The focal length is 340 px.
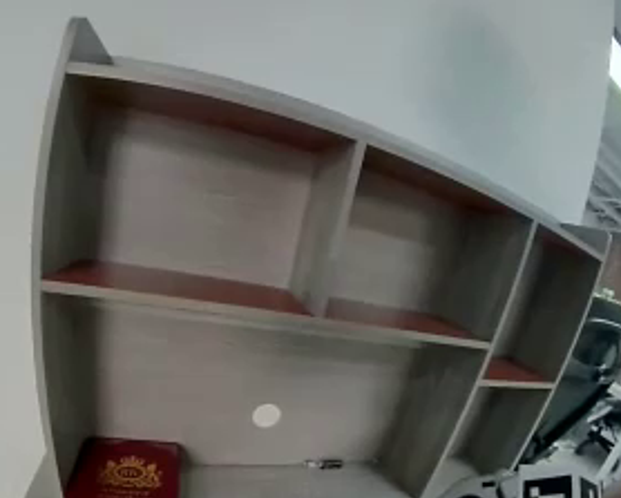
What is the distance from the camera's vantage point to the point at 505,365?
2.070 ft

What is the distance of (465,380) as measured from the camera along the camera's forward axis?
1.695ft

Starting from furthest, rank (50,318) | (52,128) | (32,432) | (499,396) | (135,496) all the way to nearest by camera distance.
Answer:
(499,396), (32,432), (135,496), (50,318), (52,128)

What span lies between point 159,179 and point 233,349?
272 millimetres

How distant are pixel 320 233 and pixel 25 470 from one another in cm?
64.5

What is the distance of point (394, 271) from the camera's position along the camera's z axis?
0.571 metres

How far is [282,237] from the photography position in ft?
1.662

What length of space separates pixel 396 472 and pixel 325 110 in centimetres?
68.8

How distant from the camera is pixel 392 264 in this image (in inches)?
22.36

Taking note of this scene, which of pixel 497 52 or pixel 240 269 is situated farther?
pixel 497 52

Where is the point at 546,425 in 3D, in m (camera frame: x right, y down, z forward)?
(0.894, 0.606, 0.982)

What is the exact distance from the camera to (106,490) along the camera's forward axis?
1.130 feet

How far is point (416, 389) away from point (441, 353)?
0.316 ft

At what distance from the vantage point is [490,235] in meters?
0.556

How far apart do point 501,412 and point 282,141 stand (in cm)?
74.7

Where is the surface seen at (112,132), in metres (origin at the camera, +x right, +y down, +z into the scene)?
(-0.255, -0.164, 0.418)

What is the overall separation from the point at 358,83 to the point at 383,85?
0.133ft

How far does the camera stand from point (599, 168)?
10.937ft

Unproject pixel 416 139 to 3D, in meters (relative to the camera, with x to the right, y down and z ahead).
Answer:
(0.167, -0.180, 0.542)

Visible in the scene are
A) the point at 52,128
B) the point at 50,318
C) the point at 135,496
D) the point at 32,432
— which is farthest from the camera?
the point at 32,432

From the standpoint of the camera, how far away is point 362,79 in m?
0.503

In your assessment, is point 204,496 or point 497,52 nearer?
point 204,496

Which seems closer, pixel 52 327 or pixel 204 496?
pixel 52 327
